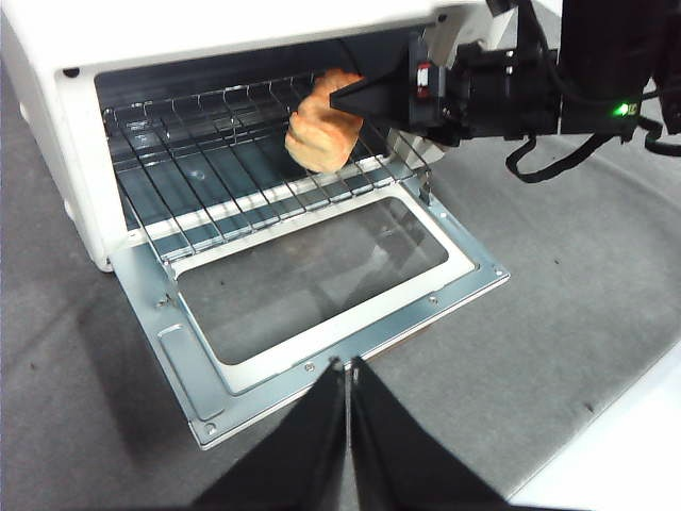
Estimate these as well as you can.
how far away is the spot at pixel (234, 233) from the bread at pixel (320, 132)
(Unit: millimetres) 107
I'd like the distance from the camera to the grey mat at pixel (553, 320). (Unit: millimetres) 462
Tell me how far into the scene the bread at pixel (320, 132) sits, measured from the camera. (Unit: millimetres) 387
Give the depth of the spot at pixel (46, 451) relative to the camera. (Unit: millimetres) 309
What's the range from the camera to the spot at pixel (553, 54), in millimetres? 318
